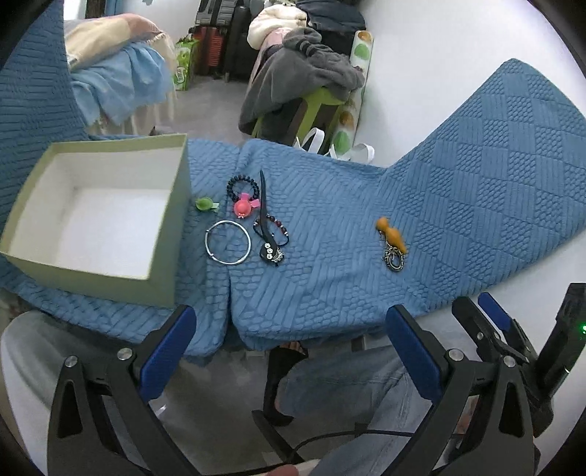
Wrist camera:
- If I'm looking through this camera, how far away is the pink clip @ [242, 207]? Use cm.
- 30.5cm
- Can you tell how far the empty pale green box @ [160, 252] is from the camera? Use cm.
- 16.7cm
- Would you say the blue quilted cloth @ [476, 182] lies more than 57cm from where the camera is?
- no
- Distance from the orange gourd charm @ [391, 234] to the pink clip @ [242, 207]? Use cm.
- 27.5cm
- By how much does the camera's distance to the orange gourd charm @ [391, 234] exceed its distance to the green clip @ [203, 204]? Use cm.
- 9.5cm
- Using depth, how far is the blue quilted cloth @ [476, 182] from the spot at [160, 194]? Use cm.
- 54.3cm
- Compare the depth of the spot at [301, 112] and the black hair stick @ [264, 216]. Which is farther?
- the spot at [301, 112]
